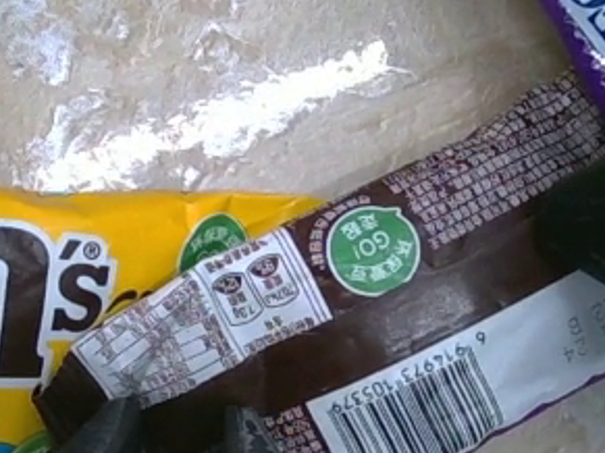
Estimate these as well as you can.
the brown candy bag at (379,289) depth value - 14.3 cm.
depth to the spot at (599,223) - 13.6 cm.
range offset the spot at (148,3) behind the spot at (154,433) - 2.3 cm.
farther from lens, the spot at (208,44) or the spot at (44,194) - The spot at (208,44).
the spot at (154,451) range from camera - 13.4 cm.
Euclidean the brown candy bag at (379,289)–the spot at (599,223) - 3.7 cm.
